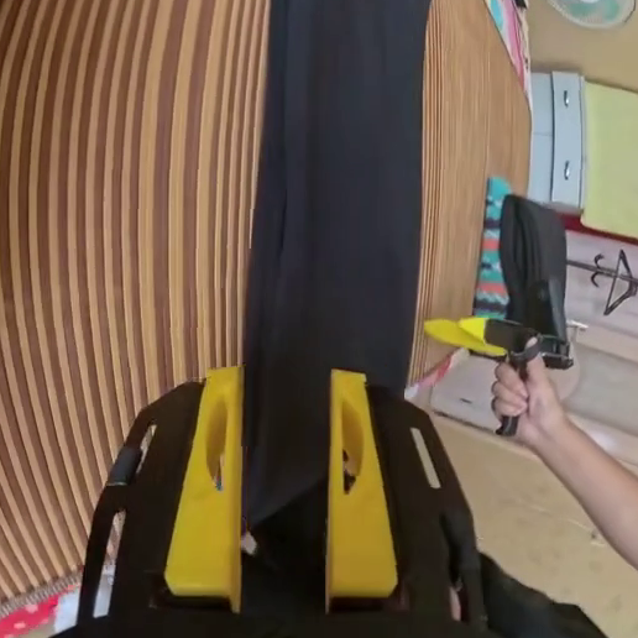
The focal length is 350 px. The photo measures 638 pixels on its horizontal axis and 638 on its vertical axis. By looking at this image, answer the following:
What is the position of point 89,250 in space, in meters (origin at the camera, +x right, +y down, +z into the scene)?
(-0.135, -0.046, 0.180)

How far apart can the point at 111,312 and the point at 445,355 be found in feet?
2.150

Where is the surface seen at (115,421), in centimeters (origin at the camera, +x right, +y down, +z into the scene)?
(-14.0, 6.6, 20.6)

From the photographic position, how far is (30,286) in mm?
155

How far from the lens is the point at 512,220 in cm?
74.5

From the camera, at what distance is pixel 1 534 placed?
0.137 m

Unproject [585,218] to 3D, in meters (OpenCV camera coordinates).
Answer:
(1.683, -0.702, 1.836)

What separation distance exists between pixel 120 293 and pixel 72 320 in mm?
35

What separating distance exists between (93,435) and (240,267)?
0.554ft

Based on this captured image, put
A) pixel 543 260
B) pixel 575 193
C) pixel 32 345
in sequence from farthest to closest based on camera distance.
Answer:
pixel 575 193 > pixel 543 260 > pixel 32 345

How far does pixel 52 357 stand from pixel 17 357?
0.022 meters

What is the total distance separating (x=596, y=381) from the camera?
2.125 m

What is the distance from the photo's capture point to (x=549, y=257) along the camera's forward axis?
2.612 ft

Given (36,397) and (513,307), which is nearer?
(36,397)

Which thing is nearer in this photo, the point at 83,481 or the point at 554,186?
the point at 83,481

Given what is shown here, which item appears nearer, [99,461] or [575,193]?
[99,461]

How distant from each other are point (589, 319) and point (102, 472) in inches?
111.76

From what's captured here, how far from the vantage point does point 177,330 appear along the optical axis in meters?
0.237

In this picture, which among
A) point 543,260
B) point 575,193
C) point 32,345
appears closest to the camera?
point 32,345

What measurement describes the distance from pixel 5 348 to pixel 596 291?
286.3 cm

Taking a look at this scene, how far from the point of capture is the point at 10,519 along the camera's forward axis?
0.144m

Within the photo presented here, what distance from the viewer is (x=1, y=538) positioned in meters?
0.137

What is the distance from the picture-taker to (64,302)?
173 mm
